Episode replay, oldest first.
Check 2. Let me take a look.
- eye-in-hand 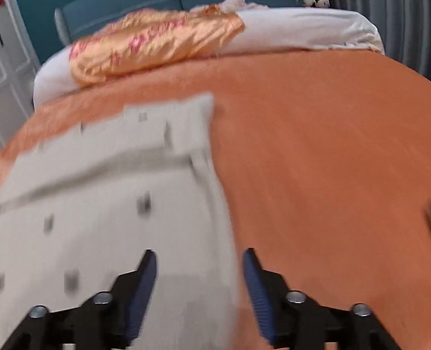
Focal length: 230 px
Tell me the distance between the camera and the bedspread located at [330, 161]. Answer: The depth is 28.7 centimeters.
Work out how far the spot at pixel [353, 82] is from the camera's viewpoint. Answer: About 49.6 centimeters from the camera.
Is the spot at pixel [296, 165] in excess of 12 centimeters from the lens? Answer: yes
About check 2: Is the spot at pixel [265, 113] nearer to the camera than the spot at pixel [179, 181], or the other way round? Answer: That would be the spot at pixel [179, 181].
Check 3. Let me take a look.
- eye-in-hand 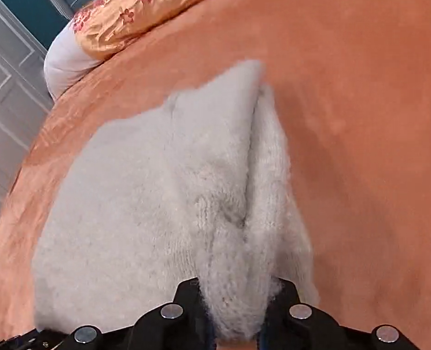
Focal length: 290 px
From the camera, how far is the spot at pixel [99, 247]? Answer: Roughly 18.1 centimeters.
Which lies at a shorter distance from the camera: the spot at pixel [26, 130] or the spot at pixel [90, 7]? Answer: The spot at pixel [90, 7] is nearer the lens.
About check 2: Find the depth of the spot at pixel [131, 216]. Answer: 25.2 centimeters from the camera.
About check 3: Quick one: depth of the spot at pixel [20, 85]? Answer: Roughly 154.1 centimeters from the viewpoint.
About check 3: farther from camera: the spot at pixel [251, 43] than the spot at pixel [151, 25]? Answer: no
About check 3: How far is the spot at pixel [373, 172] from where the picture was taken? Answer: 17.6 centimeters from the camera.
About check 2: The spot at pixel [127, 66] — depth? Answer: Depth: 79.6 centimeters.
